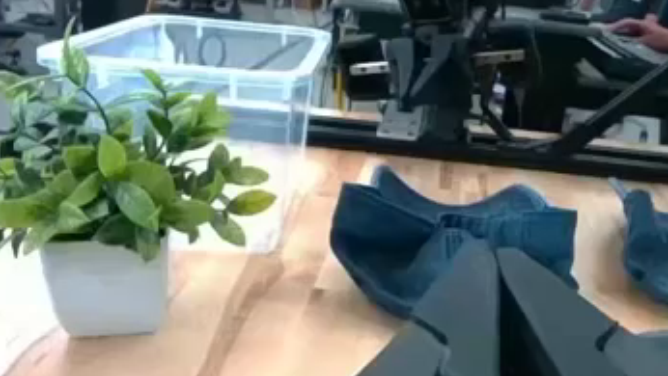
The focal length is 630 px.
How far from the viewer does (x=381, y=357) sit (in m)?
0.07

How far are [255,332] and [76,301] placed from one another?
0.10m

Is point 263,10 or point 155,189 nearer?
point 155,189

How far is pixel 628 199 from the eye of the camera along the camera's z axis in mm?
482

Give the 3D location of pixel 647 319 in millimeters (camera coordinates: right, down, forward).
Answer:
(239, 102, 449)

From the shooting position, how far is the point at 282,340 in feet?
1.35

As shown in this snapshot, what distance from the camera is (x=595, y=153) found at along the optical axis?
0.74 meters

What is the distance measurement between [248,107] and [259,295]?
6.04 inches

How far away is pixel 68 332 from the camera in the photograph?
406 mm

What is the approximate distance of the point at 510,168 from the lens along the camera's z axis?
2.383ft

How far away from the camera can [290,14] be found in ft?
13.04

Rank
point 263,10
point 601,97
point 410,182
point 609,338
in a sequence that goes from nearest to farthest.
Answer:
point 609,338 < point 410,182 < point 601,97 < point 263,10

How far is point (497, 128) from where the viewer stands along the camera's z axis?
75.0 cm

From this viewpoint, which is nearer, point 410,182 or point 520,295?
point 520,295

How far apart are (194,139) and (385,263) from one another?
160mm

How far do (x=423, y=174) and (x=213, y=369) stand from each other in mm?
373

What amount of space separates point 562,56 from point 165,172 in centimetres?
80.0

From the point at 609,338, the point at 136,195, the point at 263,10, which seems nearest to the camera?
the point at 609,338

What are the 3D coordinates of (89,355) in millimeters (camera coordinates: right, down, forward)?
(-139, 97, 396)

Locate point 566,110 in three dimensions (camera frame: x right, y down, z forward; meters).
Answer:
(0.394, -0.131, 1.009)

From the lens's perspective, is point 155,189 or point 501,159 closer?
point 155,189

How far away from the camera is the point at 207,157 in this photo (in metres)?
0.41

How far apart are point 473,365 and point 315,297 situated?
0.40 m
